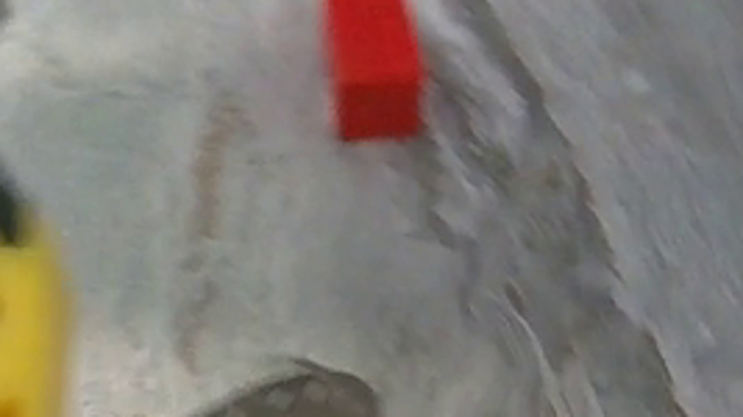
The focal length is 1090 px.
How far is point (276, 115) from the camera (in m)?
0.41
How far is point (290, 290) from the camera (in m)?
0.36
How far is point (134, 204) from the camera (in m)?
0.38
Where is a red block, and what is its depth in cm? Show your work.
Position in the image: (371, 45)
Edges: (328, 60), (417, 50)
Size in the image = sqrt((417 - 328)^2 + (60 - 50)^2) = 90 px
Real size ≈ 3.1 cm
Depth = focal length * real size / size in the image = 1090 * 3.1 / 90 = 37.5 cm
